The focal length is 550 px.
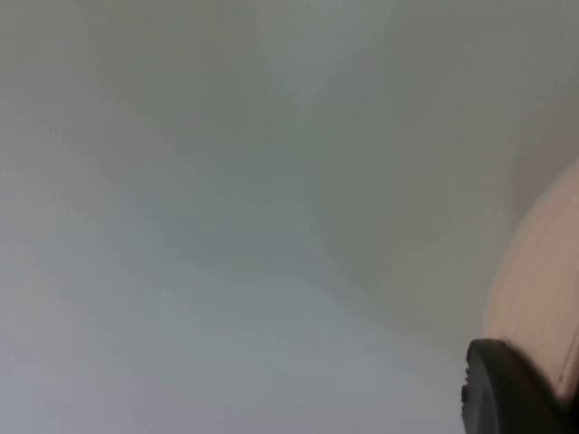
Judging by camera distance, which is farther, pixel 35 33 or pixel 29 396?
pixel 29 396

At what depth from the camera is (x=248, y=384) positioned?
224mm

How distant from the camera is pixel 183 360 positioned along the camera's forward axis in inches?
8.68

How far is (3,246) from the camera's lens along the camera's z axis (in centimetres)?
20.8

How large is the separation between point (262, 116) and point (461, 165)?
0.078 meters

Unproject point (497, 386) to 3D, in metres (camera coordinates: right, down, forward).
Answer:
(0.035, 0.027, 0.096)

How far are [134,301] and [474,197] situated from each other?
13.7 cm

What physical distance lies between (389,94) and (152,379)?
14.3cm

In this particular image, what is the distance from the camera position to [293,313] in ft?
0.719

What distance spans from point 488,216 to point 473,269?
2.2 centimetres

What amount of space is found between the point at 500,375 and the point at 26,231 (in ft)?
0.574

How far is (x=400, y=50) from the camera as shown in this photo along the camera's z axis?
203 mm

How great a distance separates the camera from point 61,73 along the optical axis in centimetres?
19.7

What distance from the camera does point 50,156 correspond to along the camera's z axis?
0.665 ft

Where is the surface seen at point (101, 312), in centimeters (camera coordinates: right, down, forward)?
(-7.4, 3.3, 21.5)

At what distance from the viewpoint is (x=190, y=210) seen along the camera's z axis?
0.686ft

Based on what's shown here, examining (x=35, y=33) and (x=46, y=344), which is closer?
(x=35, y=33)

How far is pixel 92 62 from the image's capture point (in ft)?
0.648

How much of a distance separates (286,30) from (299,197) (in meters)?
0.060

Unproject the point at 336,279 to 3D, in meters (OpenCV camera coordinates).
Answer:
(0.017, 0.021, 0.218)
